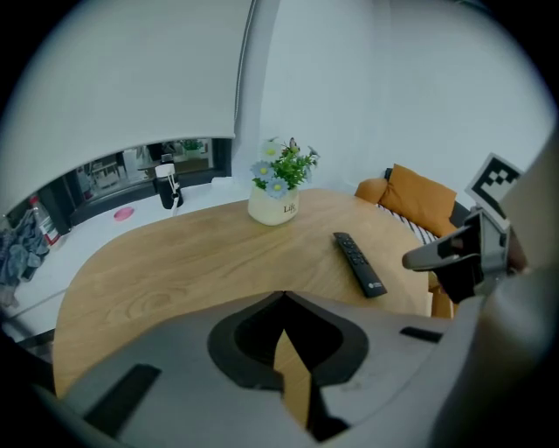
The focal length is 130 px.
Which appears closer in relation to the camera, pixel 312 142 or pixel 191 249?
pixel 191 249

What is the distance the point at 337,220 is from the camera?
0.36 metres

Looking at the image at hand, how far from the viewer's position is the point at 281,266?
208 millimetres

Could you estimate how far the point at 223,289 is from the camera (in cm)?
16.1

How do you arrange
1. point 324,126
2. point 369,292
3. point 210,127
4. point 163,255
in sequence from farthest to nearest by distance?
point 324,126 → point 210,127 → point 163,255 → point 369,292

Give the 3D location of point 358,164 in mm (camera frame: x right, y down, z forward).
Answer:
(709, -544, 1043)

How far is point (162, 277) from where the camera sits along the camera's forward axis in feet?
0.49

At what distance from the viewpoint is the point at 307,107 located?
473mm

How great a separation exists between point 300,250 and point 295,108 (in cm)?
56.9

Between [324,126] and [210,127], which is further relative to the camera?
[324,126]

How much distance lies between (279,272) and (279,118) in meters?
0.54

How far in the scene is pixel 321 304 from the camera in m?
0.08

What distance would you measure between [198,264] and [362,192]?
0.69 meters

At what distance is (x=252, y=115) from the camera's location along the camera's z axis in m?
0.41

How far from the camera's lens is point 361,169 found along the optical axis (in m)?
1.04

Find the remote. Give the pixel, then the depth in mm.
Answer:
[359,263], 206 mm

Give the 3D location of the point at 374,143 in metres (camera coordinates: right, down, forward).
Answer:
(0.795, -0.686, 0.881)

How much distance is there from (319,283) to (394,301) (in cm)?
14.1
